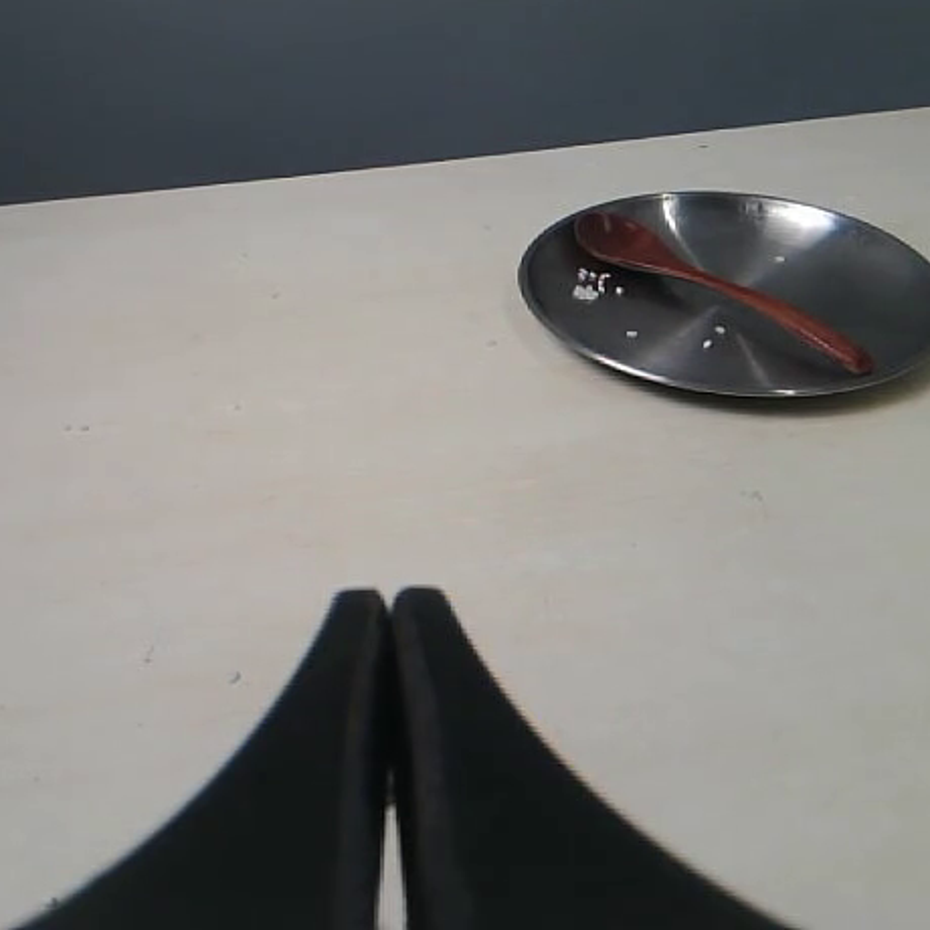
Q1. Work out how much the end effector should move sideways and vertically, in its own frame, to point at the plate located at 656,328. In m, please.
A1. Move the gripper 0.131 meters right and 0.062 meters down.

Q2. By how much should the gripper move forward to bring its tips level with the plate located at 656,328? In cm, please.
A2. About 35.4 centimeters along the axis.

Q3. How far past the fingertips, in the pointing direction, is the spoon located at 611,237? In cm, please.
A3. The spoon located at 611,237 is 42.4 centimeters ahead.

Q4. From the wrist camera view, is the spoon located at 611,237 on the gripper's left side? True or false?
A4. False

